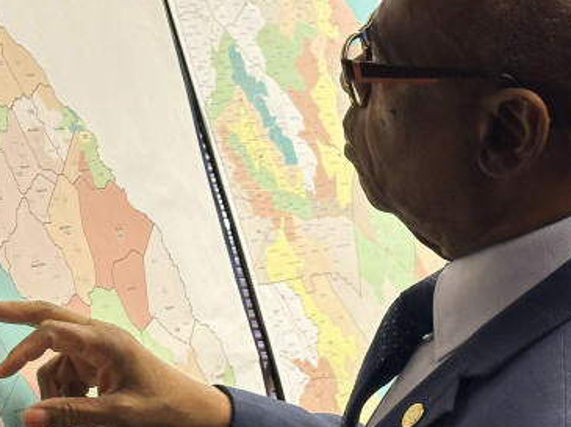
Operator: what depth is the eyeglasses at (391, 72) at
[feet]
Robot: 4.3 ft
